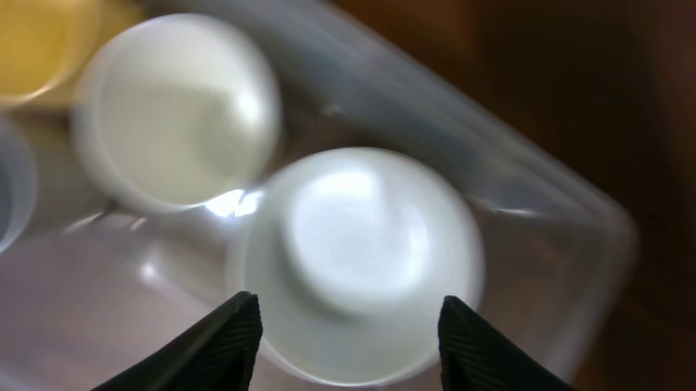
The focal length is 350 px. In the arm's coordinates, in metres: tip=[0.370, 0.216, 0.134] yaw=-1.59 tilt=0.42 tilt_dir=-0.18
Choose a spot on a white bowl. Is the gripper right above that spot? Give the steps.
White bowl: at (201, 63)
Where the gripper would land: (332, 253)
Gap right in the image ≈ -0.057 m
Gap up in the image ≈ 0.088 m
Image right, in the arm's axes = (cos(yaw), sin(yaw)) = (cos(-1.59), sin(-1.59)) = (-0.019, -1.000)
Image up, in the arm's axes = (-sin(yaw), cos(yaw)) = (1.000, -0.019)
Move = gap right · image right + gap up · image up = -0.057 · (-0.019, -1.000) + 0.088 · (1.000, -0.019) = (0.089, 0.055) m
Goal = tip + move = (0.370, 0.216) + (0.089, 0.055) = (0.459, 0.271) m
Distance to move = √(0.089² + 0.055²) = 0.105 m
Lined up (within 0.02 m)? 0.105 ≥ 0.02, so no
